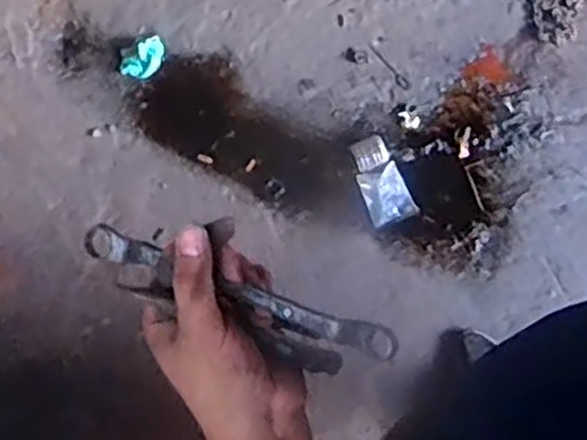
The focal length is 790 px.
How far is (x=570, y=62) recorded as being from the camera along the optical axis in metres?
1.74

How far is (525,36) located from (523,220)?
42.8cm

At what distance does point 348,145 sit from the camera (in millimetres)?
1714

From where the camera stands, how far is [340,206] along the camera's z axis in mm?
1695

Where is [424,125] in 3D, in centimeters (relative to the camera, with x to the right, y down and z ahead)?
(28.5, -20.6, 172.1)

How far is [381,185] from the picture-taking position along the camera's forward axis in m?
1.69

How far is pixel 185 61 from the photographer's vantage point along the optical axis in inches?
70.23

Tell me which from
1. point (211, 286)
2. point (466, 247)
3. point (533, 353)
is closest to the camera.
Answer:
point (211, 286)

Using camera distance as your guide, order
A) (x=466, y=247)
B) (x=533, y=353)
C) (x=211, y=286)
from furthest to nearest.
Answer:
(x=466, y=247), (x=533, y=353), (x=211, y=286)

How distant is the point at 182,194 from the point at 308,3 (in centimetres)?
52.7

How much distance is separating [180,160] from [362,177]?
398mm

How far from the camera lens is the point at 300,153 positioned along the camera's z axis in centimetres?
172.4

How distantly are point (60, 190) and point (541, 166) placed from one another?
3.415 ft

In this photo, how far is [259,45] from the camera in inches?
70.29

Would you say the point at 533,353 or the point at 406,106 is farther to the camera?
the point at 406,106

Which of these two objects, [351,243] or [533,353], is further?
[351,243]

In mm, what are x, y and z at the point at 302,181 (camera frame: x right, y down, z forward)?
(20, -84, 1719)

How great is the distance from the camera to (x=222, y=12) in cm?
181.4

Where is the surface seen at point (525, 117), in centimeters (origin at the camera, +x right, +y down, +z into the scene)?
(50.8, -22.4, 171.3)

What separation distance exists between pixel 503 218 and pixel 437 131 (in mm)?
238

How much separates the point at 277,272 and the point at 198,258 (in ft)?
4.05

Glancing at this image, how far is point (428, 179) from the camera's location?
1.70 meters
